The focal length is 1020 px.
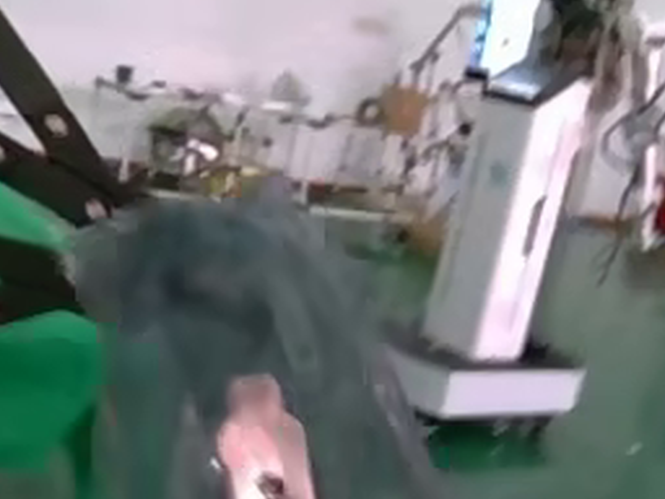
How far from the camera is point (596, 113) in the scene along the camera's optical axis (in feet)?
10.68

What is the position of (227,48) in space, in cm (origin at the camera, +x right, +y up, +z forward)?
(-64.4, 121.2, 622.5)

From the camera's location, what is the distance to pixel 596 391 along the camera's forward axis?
4179mm

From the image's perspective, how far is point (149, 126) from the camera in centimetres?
599.4

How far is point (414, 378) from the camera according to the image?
125.34 inches

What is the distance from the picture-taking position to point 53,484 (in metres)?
2.43

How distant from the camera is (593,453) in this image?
3432mm

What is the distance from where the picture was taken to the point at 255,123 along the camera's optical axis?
618.2cm

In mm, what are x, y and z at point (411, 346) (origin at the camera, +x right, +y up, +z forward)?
(250, -315, 3274)

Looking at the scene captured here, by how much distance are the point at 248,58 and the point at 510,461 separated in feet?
12.24

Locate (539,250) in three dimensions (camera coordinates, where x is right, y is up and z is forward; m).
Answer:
(0.649, -0.008, 3.262)

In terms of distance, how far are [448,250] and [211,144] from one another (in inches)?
121.79

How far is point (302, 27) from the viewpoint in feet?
20.93

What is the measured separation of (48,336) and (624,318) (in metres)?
4.71

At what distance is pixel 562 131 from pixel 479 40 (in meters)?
3.72

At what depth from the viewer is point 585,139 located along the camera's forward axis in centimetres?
331.8
